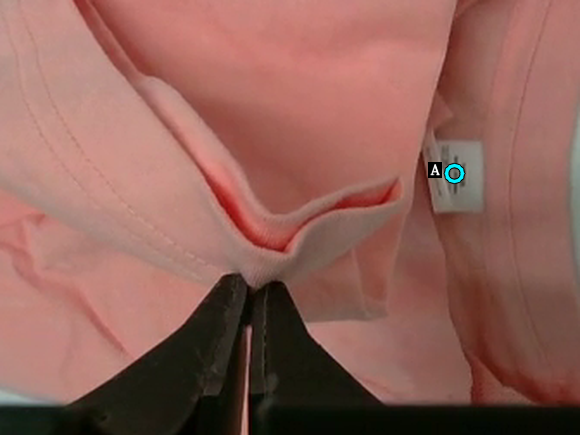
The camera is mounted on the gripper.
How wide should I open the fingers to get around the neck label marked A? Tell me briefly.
Something like 19 millimeters.

